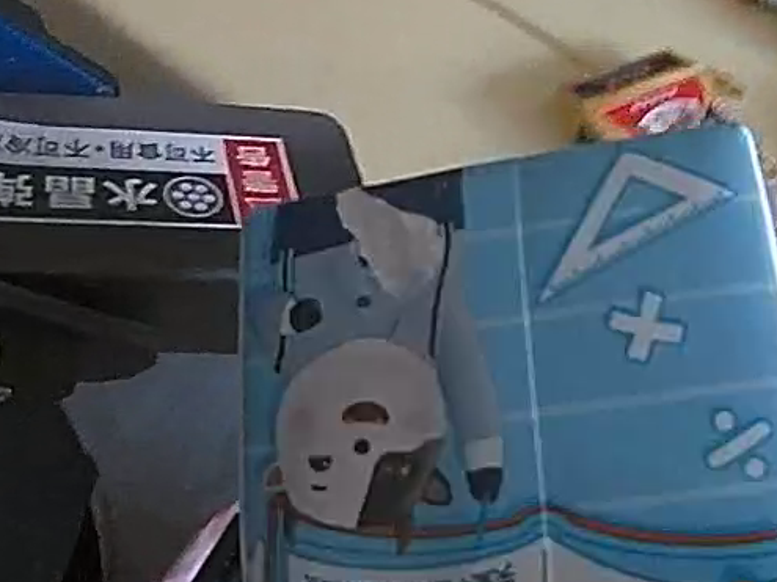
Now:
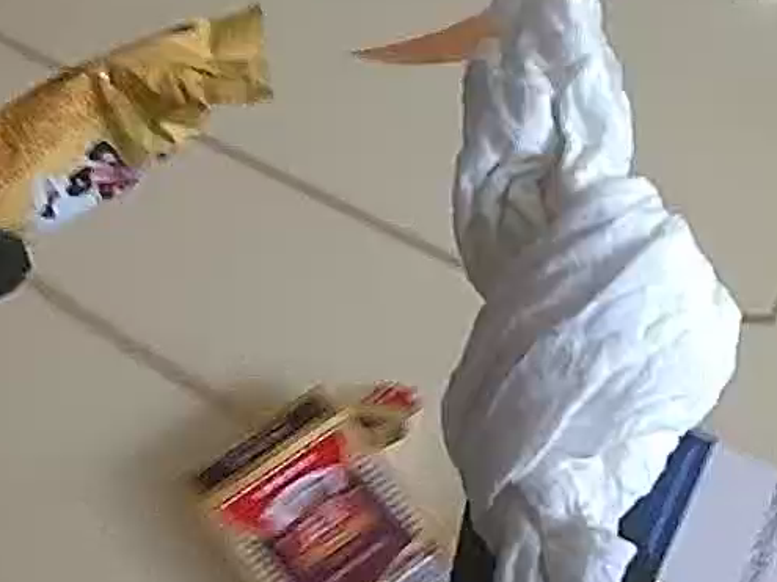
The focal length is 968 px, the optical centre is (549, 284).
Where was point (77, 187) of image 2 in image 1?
moved
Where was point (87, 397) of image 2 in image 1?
[441, 29]
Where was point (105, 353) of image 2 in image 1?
[458, 1]
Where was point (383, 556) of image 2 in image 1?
hidden
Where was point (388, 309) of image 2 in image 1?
[703, 21]
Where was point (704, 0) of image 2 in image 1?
out of view
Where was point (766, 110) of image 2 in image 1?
out of view
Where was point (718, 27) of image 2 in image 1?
out of view
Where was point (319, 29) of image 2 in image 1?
out of view
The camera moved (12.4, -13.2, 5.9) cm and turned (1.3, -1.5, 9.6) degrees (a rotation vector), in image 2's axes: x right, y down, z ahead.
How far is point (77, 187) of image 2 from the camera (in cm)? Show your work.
Match in image 1: it moved, so can't triangulate
Estimated depth: about 17.5 cm
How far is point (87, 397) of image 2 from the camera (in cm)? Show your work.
Match in image 1: (441, 29)
Lens distortion: too large to triangulate
Estimated depth: about 33.5 cm
